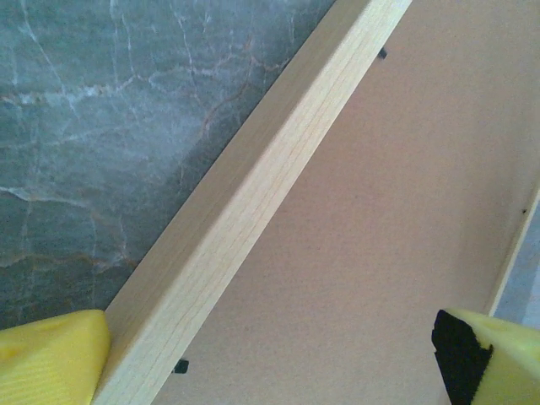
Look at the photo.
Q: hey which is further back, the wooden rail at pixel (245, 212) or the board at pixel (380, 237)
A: The board
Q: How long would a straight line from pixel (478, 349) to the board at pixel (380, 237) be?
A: 5.2 in
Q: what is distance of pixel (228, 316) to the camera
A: 5.6 in
